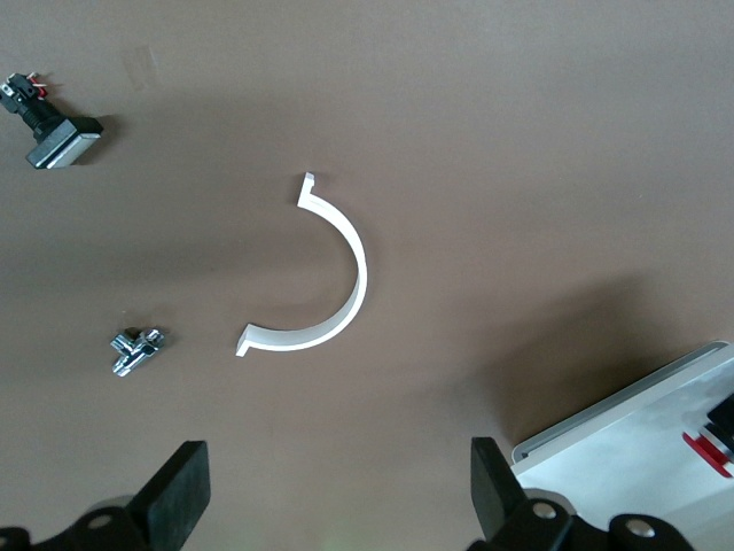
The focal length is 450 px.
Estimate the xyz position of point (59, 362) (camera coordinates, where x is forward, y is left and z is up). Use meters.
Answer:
(0.451, 0.319, -0.084)

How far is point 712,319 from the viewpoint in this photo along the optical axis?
1.621 ft

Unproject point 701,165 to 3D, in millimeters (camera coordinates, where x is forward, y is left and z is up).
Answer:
(414, -311, 108)

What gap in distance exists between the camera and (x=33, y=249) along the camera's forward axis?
0.398 m

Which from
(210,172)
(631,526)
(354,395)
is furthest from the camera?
(354,395)

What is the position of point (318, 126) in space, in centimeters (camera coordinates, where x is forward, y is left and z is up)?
(37.1, 4.4, 12.9)

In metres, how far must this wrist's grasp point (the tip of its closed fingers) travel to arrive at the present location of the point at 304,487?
0.450

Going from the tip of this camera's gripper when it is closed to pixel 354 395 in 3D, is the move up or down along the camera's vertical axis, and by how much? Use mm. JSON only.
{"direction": "down", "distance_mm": 67}

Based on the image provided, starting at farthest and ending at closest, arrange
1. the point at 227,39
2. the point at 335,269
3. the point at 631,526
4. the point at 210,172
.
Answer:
the point at 335,269 → the point at 210,172 → the point at 227,39 → the point at 631,526

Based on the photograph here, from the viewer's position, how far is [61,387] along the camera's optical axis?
0.465m

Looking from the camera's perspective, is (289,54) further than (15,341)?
No

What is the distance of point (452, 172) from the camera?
39.8cm

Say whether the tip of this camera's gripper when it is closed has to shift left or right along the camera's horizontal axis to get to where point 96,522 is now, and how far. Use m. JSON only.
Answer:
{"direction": "left", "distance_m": 0.053}

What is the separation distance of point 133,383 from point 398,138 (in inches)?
14.65

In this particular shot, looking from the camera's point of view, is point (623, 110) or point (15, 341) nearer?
point (623, 110)

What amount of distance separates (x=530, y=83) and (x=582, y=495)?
1.610 ft

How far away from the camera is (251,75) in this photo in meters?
0.350

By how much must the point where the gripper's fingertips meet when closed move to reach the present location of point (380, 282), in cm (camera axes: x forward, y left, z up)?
(27.6, -2.0, 6.0)

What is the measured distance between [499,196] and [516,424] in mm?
292

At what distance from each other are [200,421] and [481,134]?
42.3 centimetres

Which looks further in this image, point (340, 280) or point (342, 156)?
point (340, 280)

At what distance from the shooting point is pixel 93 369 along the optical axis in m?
0.458

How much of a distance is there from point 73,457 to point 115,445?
0.051 m

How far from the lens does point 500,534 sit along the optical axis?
9.5cm

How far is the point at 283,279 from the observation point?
43.1 cm

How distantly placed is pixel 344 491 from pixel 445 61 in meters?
0.507

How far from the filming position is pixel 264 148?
0.375m
